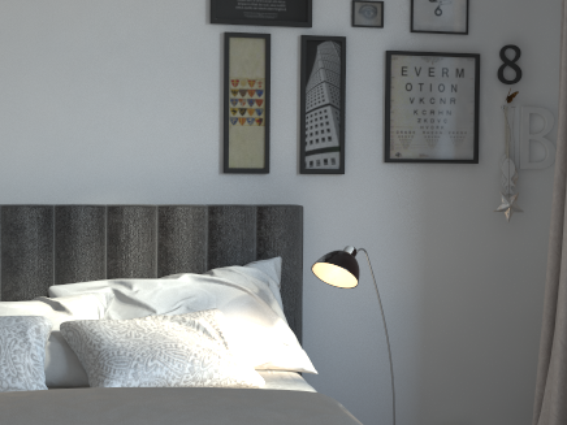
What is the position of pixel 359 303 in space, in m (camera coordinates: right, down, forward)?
(0.28, 0.34, 4.28)

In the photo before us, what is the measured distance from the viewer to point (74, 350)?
3421mm

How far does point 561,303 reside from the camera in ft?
12.8

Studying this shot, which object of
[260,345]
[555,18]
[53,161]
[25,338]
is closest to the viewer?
[25,338]

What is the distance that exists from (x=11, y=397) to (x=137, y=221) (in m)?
1.12

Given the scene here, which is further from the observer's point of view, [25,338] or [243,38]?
[243,38]

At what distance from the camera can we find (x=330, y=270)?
3.73m

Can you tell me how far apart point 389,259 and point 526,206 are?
58 centimetres

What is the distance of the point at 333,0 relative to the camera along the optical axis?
420cm

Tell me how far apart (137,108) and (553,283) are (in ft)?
5.25

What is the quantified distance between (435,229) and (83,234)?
129 centimetres

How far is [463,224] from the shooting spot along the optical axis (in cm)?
433

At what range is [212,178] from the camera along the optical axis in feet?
13.7

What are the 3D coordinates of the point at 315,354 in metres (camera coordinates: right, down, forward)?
(0.12, 0.52, 4.26)

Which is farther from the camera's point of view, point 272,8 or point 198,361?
point 272,8

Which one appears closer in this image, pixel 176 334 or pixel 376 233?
pixel 176 334

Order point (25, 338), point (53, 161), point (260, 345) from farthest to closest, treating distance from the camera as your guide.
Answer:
point (53, 161)
point (260, 345)
point (25, 338)

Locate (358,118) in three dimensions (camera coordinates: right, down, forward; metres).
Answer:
(0.28, -0.35, 4.24)

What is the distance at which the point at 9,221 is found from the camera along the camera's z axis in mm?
3898

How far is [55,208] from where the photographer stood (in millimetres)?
3924

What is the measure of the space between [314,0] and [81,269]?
1265 mm

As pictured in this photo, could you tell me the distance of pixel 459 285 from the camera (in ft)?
14.2

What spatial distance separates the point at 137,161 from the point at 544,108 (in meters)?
1.54
